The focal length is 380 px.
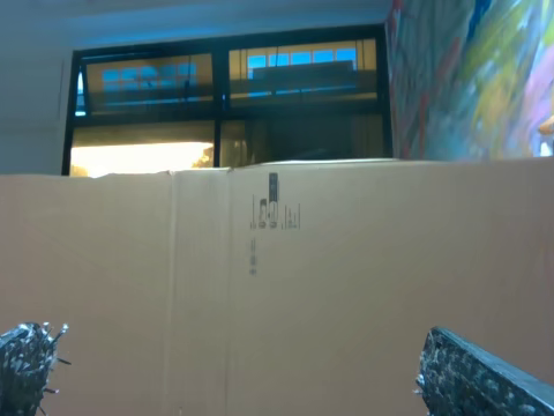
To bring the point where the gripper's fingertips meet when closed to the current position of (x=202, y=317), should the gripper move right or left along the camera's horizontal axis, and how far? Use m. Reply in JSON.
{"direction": "left", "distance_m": 0.155}

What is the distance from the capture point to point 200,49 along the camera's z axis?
2837 millimetres

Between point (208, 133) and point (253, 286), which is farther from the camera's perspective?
point (208, 133)

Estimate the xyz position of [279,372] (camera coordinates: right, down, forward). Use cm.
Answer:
(0.4, 34.0, 77.7)

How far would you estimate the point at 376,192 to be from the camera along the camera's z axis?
0.812 m

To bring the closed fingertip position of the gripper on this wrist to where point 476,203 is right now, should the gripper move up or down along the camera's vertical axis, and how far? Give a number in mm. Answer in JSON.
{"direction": "up", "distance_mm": 43}

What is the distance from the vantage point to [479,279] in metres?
0.771

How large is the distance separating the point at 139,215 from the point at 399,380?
657 millimetres

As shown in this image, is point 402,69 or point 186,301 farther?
point 402,69

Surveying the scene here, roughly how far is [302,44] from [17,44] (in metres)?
2.384

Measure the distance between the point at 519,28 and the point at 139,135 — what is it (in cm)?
244.9

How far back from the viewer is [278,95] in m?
2.744

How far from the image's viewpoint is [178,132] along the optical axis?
2775 millimetres

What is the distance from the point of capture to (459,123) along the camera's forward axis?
141.0 cm

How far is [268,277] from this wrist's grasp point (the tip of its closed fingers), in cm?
72.3

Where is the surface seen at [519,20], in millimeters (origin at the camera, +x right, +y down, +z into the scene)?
(637, -495, 1042)

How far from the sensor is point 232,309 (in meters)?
0.806

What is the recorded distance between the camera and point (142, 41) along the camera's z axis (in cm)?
289.2

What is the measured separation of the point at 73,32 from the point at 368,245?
310.0cm

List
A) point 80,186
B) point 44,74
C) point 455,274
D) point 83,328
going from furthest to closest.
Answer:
1. point 44,74
2. point 80,186
3. point 83,328
4. point 455,274

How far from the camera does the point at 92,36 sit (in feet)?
9.355

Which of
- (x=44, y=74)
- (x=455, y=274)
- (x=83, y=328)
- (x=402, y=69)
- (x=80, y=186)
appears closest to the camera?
(x=455, y=274)

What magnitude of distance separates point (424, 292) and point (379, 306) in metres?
0.092

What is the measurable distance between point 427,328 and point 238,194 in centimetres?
47.3

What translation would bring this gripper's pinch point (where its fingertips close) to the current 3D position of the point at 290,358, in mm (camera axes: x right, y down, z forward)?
(35, 277, 685)

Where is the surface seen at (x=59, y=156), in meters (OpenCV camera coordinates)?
(-1.721, -0.407, 2.800)

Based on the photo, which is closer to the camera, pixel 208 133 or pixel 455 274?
pixel 455 274
